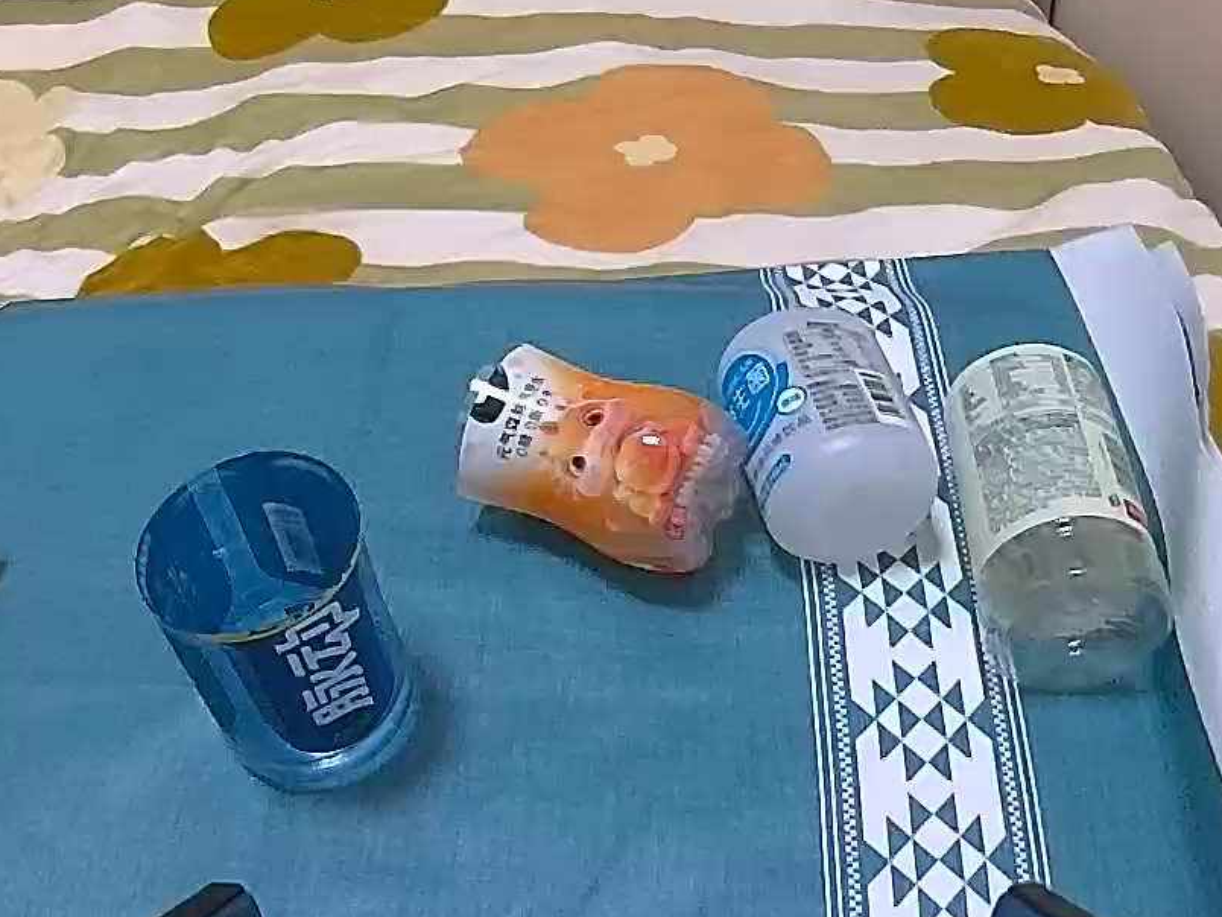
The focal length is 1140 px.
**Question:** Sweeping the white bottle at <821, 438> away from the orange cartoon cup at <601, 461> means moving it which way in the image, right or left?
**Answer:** right

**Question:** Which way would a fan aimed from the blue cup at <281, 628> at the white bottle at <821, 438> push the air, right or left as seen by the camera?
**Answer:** right

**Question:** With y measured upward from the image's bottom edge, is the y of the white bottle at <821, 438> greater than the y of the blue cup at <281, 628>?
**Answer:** yes

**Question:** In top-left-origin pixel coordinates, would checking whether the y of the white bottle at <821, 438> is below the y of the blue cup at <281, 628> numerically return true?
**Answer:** yes

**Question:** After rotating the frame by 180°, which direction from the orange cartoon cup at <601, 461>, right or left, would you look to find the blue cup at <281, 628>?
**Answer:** right

